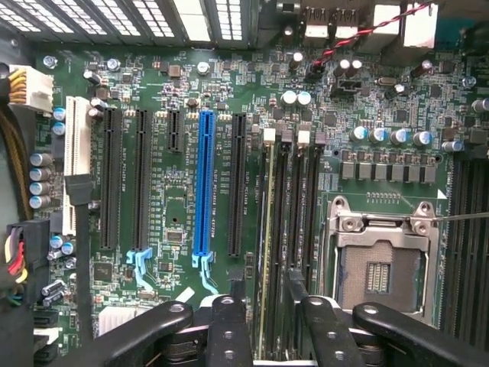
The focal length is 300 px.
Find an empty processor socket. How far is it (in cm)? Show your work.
Pixel: (380, 264)
Opposite edges: (326, 252), (436, 264)
Apparent size = √((436 − 326)² + (264 − 252)²) = 111 px
Actual size ≈ 7.3 cm
Distance from the camera = focal length × actual size / apparent size = 300 × 7.3 / 111 = 19.7 cm
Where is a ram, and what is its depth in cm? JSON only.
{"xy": [266, 252], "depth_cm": 19.5}
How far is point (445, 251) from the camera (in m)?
0.197
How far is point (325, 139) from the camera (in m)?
0.176
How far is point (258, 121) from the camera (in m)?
0.194
